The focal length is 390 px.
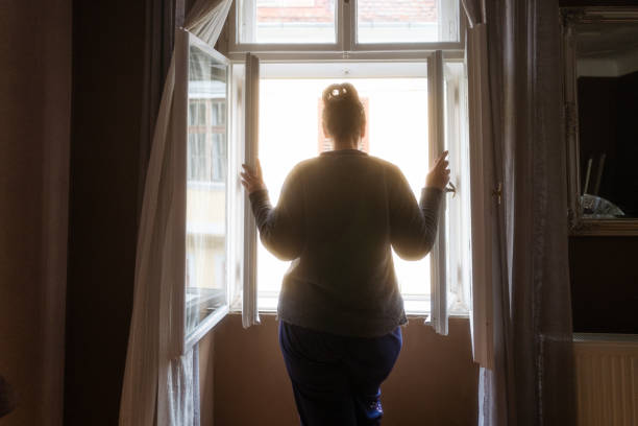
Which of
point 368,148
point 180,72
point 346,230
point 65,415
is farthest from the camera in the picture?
point 368,148

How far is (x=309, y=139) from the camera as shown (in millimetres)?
2637

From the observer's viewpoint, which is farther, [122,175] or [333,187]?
[122,175]

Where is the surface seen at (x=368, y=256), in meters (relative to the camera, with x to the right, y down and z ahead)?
(0.15, 0.13, 1.15)

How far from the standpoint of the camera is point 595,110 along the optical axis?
1.72m

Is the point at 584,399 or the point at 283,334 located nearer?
the point at 283,334

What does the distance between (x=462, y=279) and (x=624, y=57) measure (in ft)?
4.00

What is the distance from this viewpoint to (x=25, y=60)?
1.39 metres

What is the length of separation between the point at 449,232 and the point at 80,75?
1.79 m

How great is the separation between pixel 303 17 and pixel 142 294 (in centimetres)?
148

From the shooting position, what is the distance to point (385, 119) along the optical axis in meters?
2.56

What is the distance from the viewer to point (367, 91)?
2.46 meters

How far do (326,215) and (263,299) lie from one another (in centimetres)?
109

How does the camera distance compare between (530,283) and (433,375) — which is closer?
(530,283)

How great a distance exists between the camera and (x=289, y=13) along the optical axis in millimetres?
1933

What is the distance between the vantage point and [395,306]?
4.00 ft

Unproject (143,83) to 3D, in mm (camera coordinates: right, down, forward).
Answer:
(-723, -534, 1607)

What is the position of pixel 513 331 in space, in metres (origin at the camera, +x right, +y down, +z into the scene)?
(0.76, 0.46, 1.52)

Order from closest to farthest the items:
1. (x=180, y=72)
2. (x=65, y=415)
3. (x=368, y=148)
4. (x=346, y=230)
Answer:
(x=346, y=230)
(x=180, y=72)
(x=65, y=415)
(x=368, y=148)

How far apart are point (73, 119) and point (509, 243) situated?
1927mm

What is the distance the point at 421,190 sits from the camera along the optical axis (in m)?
1.41

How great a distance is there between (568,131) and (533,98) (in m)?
0.29

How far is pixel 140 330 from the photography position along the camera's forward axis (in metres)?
1.39
